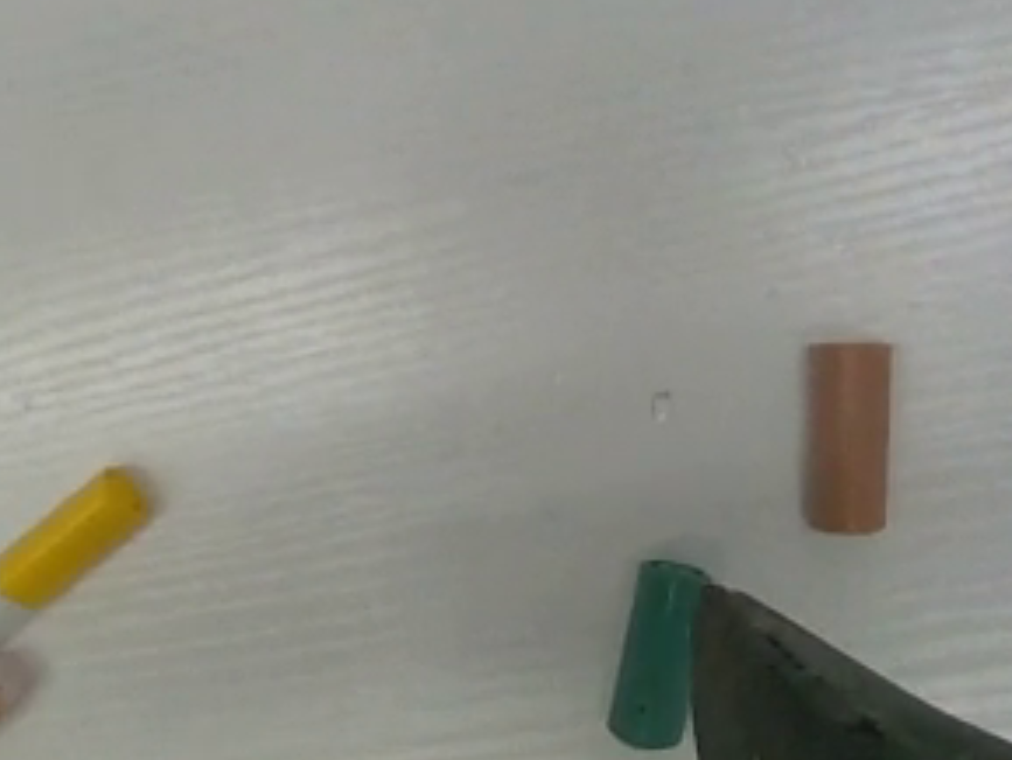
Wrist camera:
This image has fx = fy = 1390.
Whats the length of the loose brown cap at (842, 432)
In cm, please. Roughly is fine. 3 cm
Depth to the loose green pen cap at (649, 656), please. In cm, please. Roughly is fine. 23 cm
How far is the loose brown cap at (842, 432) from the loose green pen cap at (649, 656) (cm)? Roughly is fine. 5 cm
